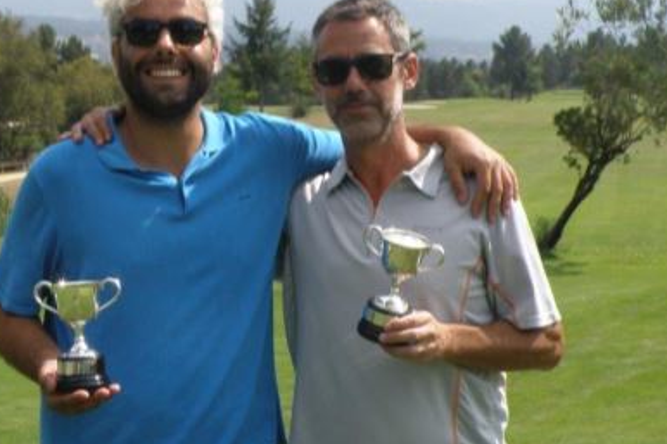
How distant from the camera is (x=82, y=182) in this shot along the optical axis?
442 cm

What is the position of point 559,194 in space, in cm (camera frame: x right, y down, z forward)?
(596, -73, 4530)

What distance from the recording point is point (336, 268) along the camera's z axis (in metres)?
4.45

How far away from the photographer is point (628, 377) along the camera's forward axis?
62.3ft

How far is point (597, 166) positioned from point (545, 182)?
16126 mm

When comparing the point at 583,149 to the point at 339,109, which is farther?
the point at 583,149

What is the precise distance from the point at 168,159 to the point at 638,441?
11.9 metres

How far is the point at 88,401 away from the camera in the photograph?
4.13 metres

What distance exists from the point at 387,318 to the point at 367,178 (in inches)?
21.7

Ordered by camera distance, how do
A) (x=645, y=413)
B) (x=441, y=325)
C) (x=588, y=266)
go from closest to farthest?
1. (x=441, y=325)
2. (x=645, y=413)
3. (x=588, y=266)

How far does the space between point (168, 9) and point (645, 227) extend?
36.0 metres

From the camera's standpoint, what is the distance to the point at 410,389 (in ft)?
14.4

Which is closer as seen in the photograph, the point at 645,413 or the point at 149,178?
the point at 149,178

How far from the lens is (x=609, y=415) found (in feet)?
56.7

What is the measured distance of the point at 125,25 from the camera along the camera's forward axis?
455 cm

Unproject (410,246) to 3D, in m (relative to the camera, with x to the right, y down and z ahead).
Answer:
(0.19, 0.06, 4.12)

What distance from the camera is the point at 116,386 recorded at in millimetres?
4190

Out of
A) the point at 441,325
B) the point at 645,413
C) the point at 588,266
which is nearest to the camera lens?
the point at 441,325

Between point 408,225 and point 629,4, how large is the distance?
747 cm

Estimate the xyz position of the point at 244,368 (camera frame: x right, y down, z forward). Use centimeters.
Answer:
(-23, 39, 450)

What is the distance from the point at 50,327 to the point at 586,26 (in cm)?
1939

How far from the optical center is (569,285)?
89.9ft

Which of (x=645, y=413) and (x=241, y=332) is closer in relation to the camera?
(x=241, y=332)
